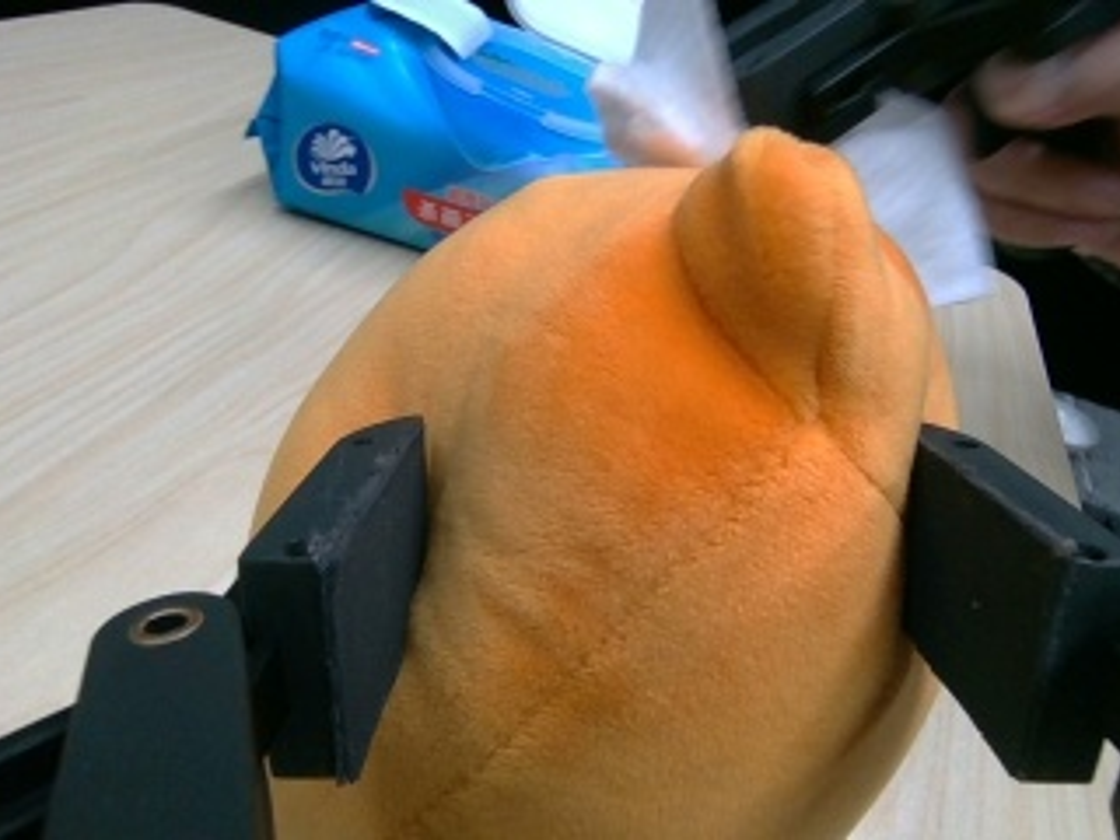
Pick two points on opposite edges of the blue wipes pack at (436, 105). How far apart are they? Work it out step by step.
True span ≈ 14.2 cm
Endpoints: (271, 176), (568, 50)
Span in pixels = √((568 - 271)² + (176 - 50)²) = 323 px
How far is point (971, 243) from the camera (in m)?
0.175
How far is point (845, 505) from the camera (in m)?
0.079
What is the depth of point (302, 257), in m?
0.299
